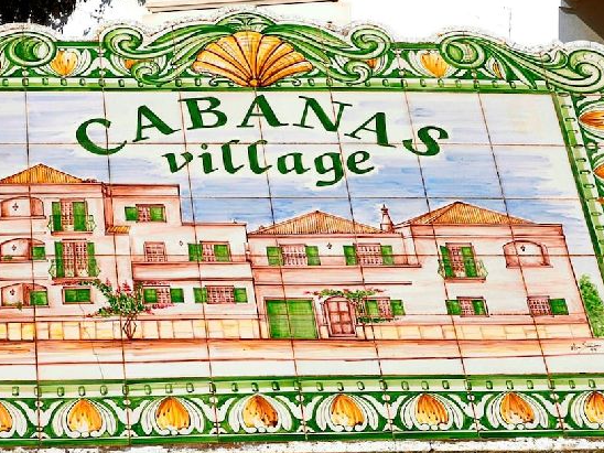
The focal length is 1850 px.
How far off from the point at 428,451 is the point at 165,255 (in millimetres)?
915

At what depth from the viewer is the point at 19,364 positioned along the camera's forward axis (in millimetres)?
4697

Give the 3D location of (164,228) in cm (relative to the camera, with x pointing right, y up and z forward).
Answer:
(-38, -1, 509)

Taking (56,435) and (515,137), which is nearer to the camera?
(56,435)

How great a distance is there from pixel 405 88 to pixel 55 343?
4.82ft

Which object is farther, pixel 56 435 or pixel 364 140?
pixel 364 140

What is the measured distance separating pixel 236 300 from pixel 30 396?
0.64m

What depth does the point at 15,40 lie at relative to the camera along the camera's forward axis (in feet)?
18.2

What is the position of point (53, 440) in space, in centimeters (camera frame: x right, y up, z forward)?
(-62, -53, 457)

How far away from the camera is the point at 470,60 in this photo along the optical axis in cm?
573

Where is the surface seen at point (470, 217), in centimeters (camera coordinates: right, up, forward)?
(48, 2, 526)

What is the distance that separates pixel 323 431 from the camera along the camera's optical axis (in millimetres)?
4675

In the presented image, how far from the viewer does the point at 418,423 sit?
472cm

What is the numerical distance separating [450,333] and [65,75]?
143 centimetres

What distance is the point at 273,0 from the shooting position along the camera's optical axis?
56.5 feet

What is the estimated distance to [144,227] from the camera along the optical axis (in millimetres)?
5082

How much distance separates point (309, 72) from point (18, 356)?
1405mm

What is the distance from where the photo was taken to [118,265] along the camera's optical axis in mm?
4978

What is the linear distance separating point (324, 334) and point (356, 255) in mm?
326

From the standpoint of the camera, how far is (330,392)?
4742 mm

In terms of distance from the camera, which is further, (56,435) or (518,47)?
(518,47)
